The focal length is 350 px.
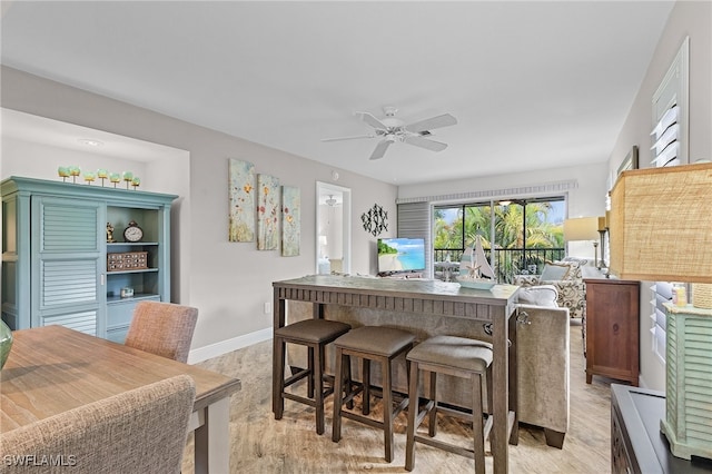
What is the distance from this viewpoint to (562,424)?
6.59ft

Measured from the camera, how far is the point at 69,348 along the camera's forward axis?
55.9 inches

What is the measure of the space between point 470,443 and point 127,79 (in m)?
3.44

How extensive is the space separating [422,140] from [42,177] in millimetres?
3599

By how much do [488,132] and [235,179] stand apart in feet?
9.46

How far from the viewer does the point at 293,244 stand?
15.5 feet

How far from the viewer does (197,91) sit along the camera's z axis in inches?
110

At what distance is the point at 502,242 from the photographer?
6.55m

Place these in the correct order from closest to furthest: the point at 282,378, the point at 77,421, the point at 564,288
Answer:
the point at 77,421, the point at 282,378, the point at 564,288

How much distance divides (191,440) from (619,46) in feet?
12.0

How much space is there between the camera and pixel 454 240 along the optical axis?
7.13m

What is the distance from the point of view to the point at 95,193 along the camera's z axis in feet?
10.1

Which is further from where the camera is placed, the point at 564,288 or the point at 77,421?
the point at 564,288

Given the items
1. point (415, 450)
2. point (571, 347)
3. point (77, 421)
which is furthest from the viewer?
point (571, 347)

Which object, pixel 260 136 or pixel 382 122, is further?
pixel 260 136

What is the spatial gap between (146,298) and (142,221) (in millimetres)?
896

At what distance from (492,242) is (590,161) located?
6.69 ft

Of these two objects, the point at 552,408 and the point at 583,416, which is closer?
the point at 552,408

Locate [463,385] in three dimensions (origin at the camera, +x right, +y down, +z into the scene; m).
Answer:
(0.69, 0.96, 2.24)

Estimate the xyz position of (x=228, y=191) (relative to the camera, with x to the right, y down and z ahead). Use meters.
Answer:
(-1.43, -0.50, 3.88)

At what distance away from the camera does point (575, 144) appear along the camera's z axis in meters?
4.34

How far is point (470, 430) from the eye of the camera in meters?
2.24

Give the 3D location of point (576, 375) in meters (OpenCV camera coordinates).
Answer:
(2.00, 1.25, 3.13)
